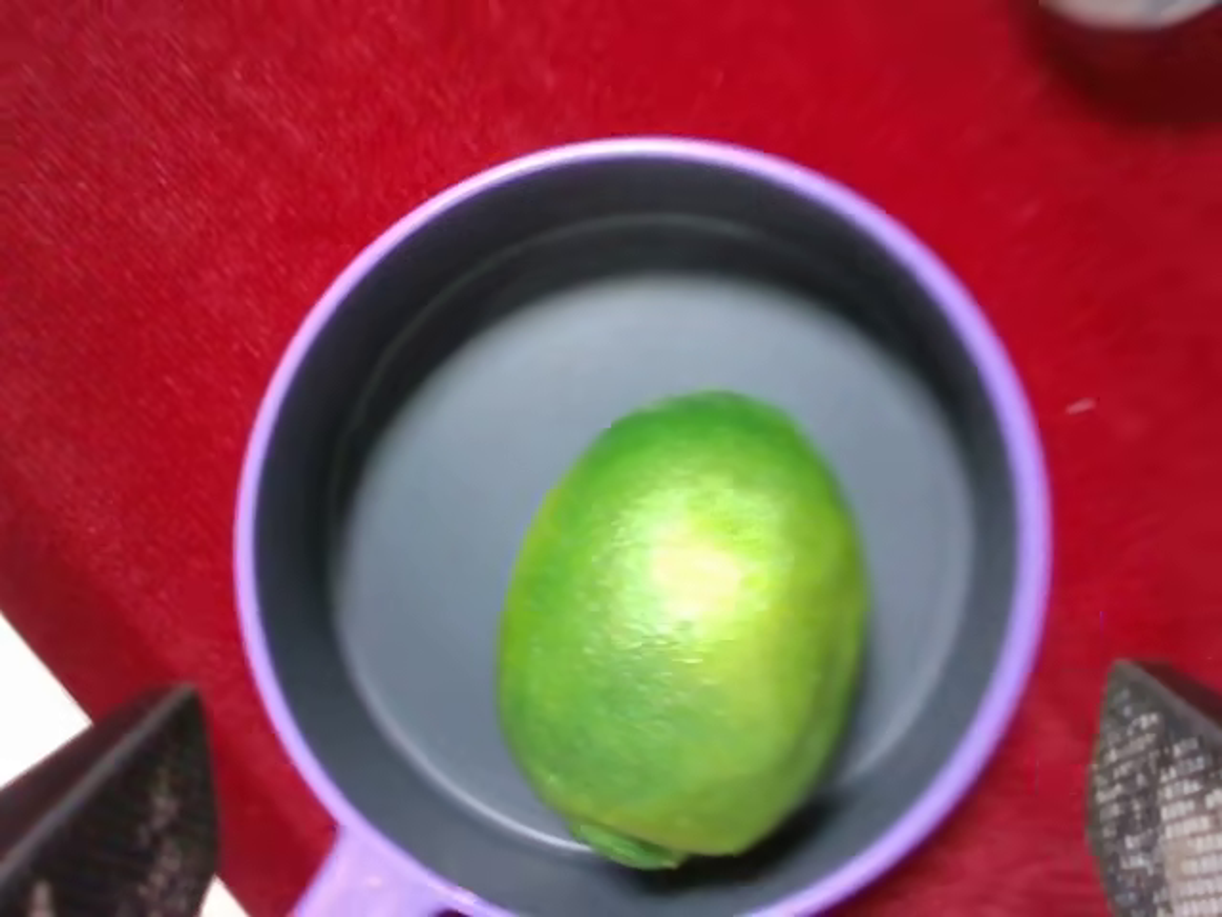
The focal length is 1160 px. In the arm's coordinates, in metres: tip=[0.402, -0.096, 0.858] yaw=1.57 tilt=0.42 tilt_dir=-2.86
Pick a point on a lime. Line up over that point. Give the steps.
Lime: at (678, 619)
Going straight down, the gripper lands at: (666, 652)
Gap right in the picture ~ 0.002 m
Gap up in the picture ~ 0.005 m
Picture right, in the arm's axes = (cos(yaw), sin(yaw)) = (cos(1.57), sin(1.57)) = (0.001, 1.000)
Picture up, in the arm's axes = (-sin(yaw), cos(yaw)) = (-1.000, 0.001)
Move = gap right * picture right + gap up * picture up = 0.002 * (0.001, 1.000) + 0.005 * (-1.000, 0.001) = (-0.005, 0.002) m
New position = tip + move = (0.402, -0.096) + (-0.005, 0.002) = (0.397, -0.094) m
Length of the move = sqrt((-0.005)**2 + 0.002**2) = 0.005 m
Lined up before the move (within 0.02 m)? 0.005 < 0.02, so yes
